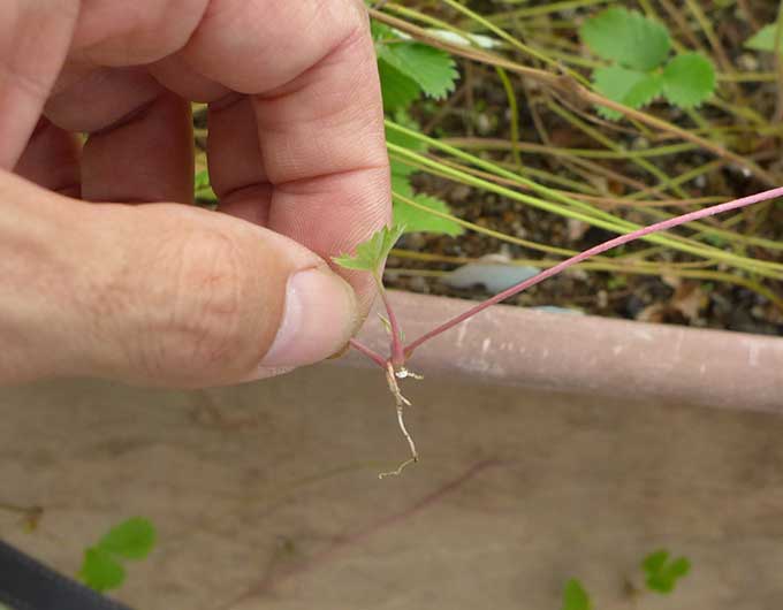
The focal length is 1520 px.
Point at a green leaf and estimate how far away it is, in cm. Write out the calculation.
Pixel: (626, 38)
Edge pixels: (582, 27), (668, 50)
Size in the image = sqrt((668 - 582)^2 + (50 - 27)^2) = 89 px
True size ≈ 1.8 cm
Depth = focal length * true size / size in the image = 1520 * 1.8 / 89 = 30.7 cm
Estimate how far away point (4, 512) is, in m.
0.321
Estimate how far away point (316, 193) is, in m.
0.261
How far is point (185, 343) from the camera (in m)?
0.208
